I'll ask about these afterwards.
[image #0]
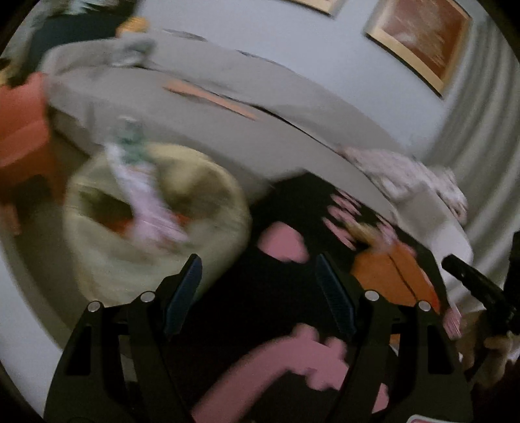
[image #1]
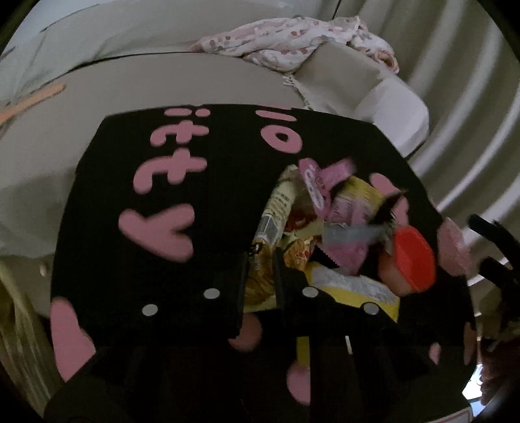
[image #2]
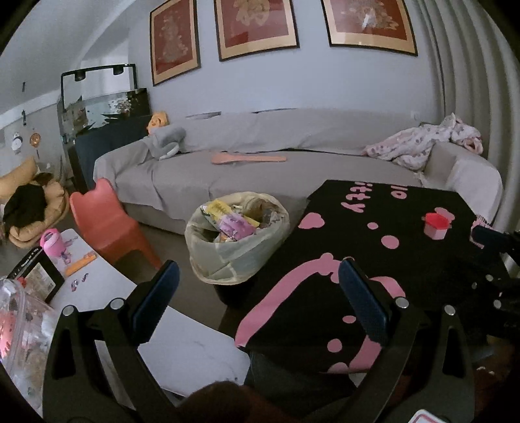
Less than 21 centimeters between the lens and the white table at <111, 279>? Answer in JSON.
{"estimate": false}

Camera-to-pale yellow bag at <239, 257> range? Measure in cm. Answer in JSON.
{"estimate_cm": 39.5}

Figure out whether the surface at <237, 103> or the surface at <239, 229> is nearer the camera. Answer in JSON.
{"estimate": "surface at <239, 229>"}

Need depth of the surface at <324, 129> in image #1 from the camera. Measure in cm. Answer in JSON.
{"estimate_cm": 29.3}

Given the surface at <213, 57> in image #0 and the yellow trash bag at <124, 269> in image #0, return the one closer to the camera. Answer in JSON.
{"estimate": "yellow trash bag at <124, 269> in image #0"}

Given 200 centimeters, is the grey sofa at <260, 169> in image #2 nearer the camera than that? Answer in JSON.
{"estimate": true}

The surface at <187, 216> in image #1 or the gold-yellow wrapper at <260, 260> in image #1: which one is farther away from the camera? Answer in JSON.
{"estimate": "surface at <187, 216> in image #1"}

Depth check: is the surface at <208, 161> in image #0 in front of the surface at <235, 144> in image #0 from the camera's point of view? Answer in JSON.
{"estimate": true}

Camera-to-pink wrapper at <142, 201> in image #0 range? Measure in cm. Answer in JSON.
{"estimate_cm": 20.4}

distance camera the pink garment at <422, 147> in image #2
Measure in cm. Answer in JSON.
{"estimate_cm": 71.5}

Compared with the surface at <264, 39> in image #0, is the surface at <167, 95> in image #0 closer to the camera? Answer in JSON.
{"estimate": true}

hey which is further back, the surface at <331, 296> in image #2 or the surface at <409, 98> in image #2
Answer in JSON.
{"estimate": "surface at <409, 98> in image #2"}

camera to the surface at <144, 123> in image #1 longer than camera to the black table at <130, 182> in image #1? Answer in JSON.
{"estimate": true}

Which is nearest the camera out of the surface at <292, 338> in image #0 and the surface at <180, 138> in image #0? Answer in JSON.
{"estimate": "surface at <292, 338> in image #0"}

